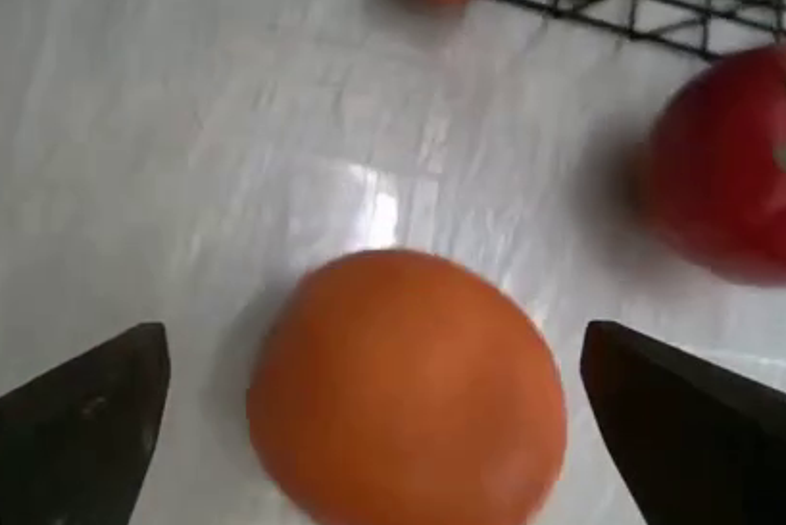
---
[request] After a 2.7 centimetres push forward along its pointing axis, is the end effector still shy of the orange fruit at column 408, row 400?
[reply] No
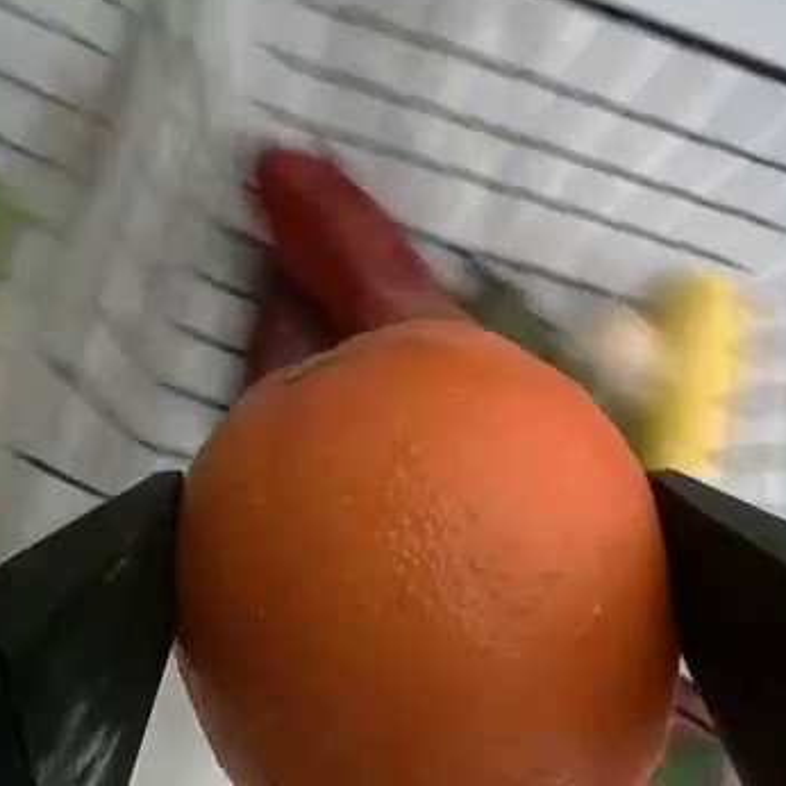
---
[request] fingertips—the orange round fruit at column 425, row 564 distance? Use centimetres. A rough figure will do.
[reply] 3
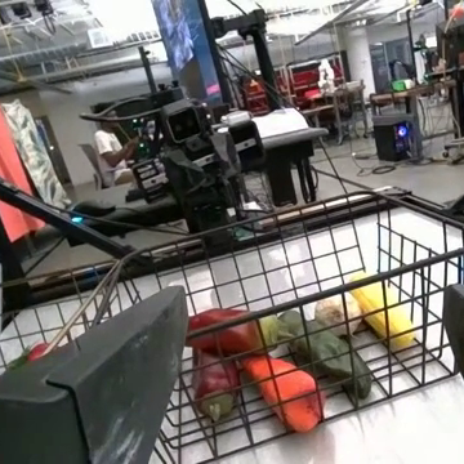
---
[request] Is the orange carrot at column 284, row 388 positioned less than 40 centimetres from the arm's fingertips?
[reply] Yes
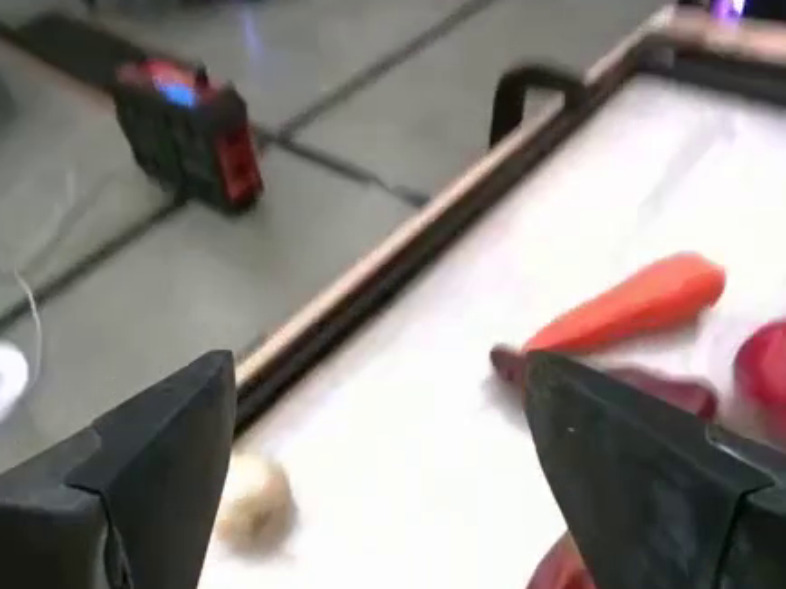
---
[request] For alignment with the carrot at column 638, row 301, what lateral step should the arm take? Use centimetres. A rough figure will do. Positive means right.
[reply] +19
